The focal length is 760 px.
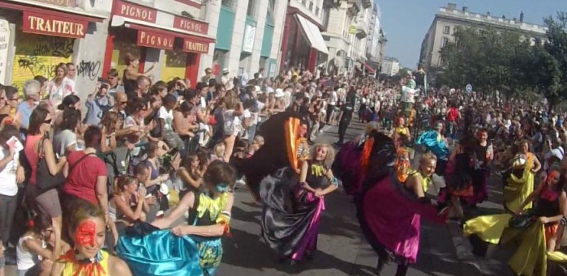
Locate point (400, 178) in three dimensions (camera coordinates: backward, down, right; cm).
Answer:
(-933, 50, 143)

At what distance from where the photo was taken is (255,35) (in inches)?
1177

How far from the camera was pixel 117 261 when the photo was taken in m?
4.02

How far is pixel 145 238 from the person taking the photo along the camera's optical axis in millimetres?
5334

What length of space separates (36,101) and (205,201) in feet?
12.6

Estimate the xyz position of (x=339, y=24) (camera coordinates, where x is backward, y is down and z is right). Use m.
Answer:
(-55.56, -8.27, 4.08)

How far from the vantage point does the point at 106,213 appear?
23.3 ft

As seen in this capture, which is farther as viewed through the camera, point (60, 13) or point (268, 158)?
point (60, 13)

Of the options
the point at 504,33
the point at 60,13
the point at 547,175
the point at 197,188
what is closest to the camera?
the point at 197,188

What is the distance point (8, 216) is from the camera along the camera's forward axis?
727 cm

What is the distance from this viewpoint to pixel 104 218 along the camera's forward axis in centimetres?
411

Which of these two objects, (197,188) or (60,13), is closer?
(197,188)

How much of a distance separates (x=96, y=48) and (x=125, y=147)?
7.54 meters

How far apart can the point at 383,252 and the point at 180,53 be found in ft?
48.6

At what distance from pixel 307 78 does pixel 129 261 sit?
1028 inches

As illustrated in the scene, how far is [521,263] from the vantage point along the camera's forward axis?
8050mm

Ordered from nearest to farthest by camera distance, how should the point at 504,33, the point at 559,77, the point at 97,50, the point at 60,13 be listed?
the point at 60,13, the point at 97,50, the point at 559,77, the point at 504,33

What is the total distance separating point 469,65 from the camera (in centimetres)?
5680

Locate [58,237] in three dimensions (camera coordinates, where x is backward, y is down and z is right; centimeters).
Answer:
(-703, 93, -208)

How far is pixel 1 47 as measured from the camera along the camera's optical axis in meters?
12.5

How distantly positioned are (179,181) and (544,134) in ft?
47.3

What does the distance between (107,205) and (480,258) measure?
5.60 meters

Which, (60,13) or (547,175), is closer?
(547,175)
